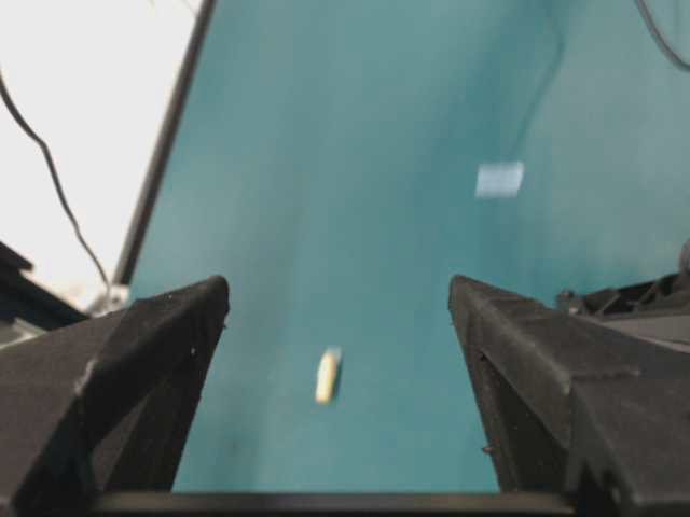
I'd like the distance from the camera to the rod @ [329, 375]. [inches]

~15.6 in

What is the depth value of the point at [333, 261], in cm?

~42.6 cm

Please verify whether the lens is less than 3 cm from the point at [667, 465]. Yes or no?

no

